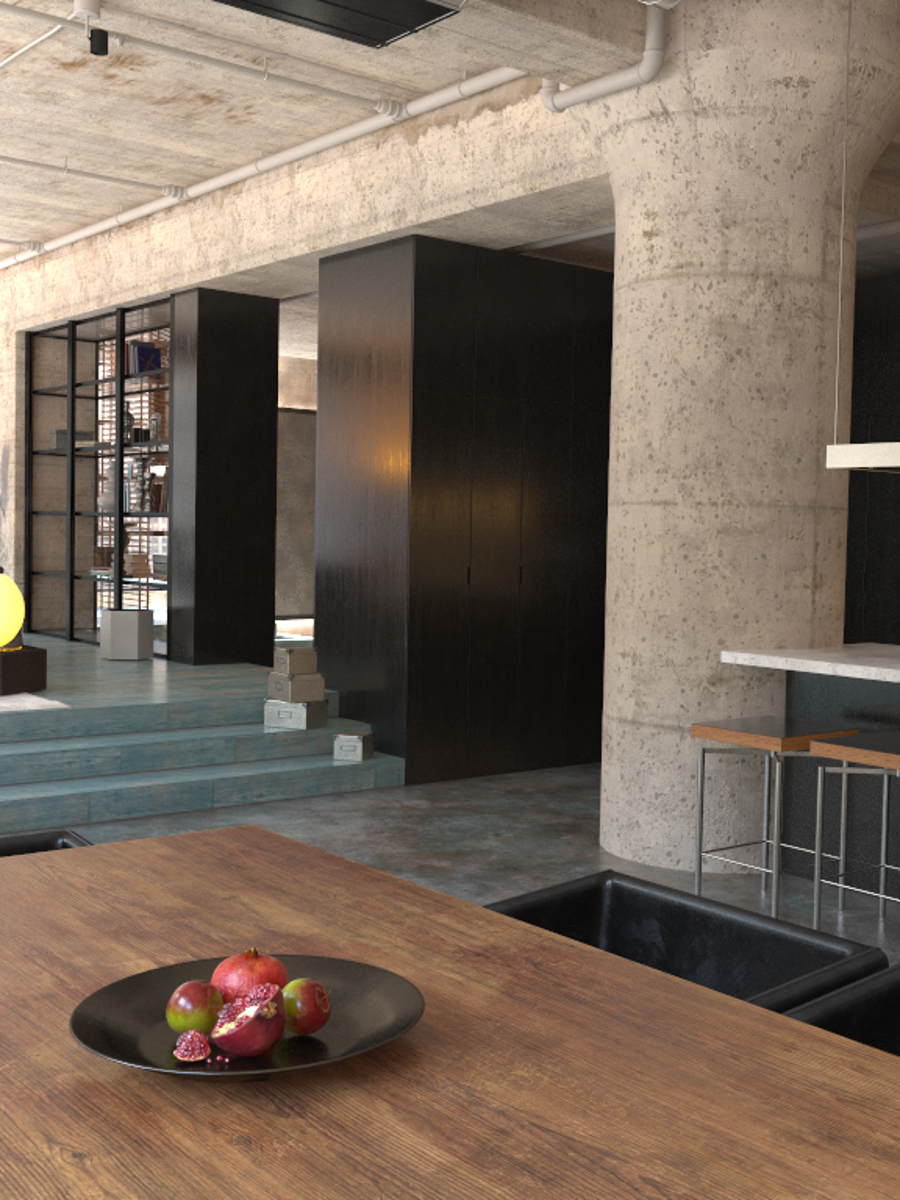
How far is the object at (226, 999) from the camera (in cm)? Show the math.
Edges: (166, 1010), (284, 1010)
Physical size ≈ 15.1 cm
Apparent size = 284 − 166 = 118 px
Focal length ≈ 1390 px
Distance = focal length × physical size ÷ apparent size = 1390 × 15.1 ÷ 118 = 177.9 cm
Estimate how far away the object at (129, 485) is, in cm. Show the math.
Edges: (128, 459), (131, 512)
Physical size ≈ 42.9 cm
Apparent size = √((131 − 128)² + (512 − 459)²) = 53 px
Distance = focal length × physical size ÷ apparent size = 1390 × 42.9 ÷ 53 = 1125.1 cm
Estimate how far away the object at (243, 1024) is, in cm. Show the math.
Edges: (212, 1029), (284, 1029)
Physical size ≈ 8.8 cm
Apparent size = 284 − 212 = 72 px
Distance = focal length × physical size ÷ apparent size = 1390 × 8.8 ÷ 72 = 169.9 cm
